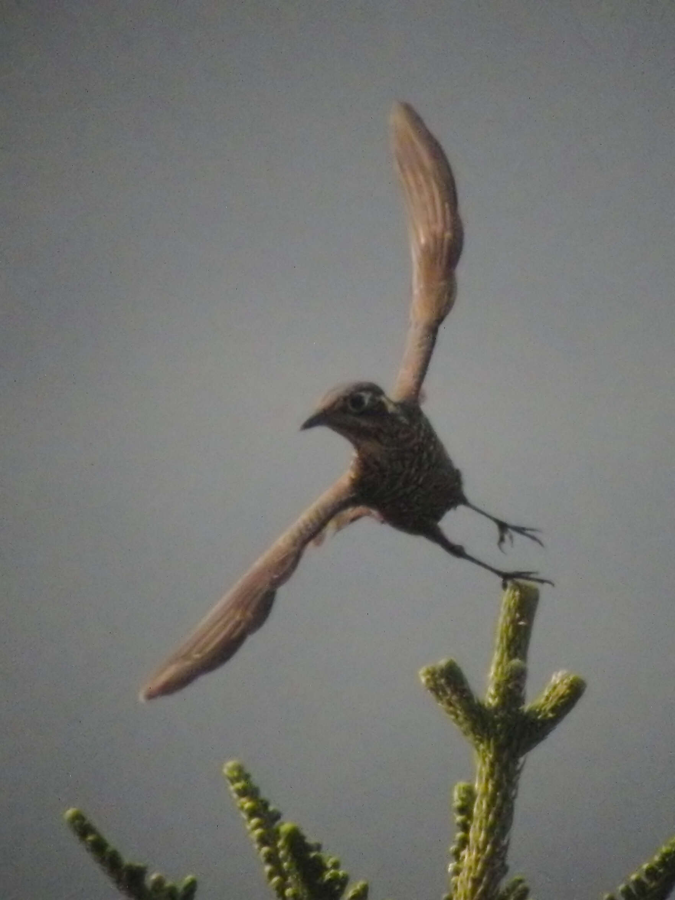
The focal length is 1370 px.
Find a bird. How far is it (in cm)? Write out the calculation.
Position in the image: (373, 431)
Edges: (171, 692), (445, 157)
Span in the image = √((445 − 171)² + (692 − 157)²) = 601 px
Actual span ≈ 30.2 cm
Depth = focal length × actual span ÷ span in the image = 1370 × 30.2 ÷ 601 = 68.8 cm
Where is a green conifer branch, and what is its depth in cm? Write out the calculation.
Position in the image: (456, 698)
Edges: (434, 666), (482, 738)
Span in the image = √((482 − 434)² + (738 − 666)²) = 87 px
Actual span ≈ 4.4 cm
Depth = focal length × actual span ÷ span in the image = 1370 × 4.4 ÷ 87 = 69.3 cm
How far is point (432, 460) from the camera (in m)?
0.690
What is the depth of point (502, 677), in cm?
72.4
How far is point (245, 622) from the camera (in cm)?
62.3
